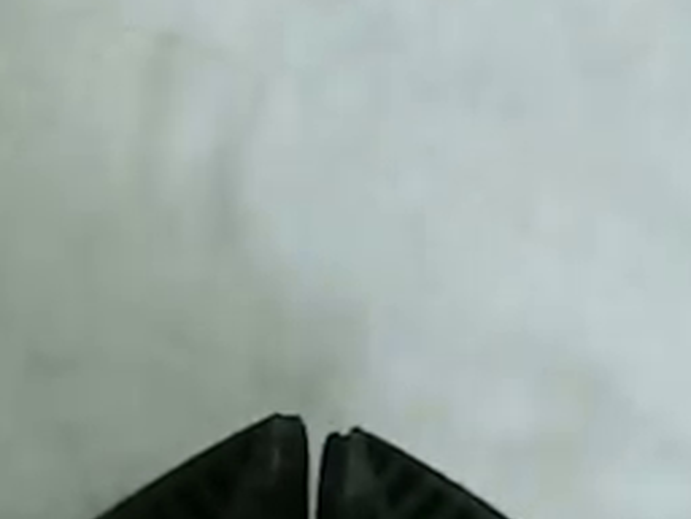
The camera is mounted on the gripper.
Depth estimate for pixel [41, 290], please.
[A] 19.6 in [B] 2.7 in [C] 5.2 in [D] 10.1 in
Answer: [C] 5.2 in
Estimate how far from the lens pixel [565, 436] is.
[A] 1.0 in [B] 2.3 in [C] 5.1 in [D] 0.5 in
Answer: [C] 5.1 in
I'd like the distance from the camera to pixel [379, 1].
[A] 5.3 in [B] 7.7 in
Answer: [A] 5.3 in
